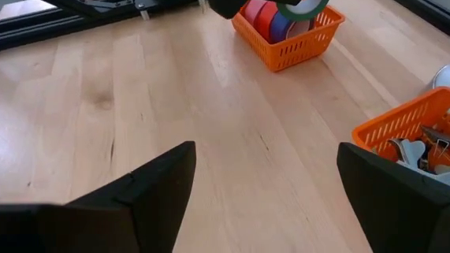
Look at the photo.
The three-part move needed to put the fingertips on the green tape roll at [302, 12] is 0.05 metres right, 0.06 metres up and 0.22 metres forward.
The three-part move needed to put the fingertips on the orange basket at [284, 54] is 0.04 metres right, 0.01 metres up and 0.23 metres forward.
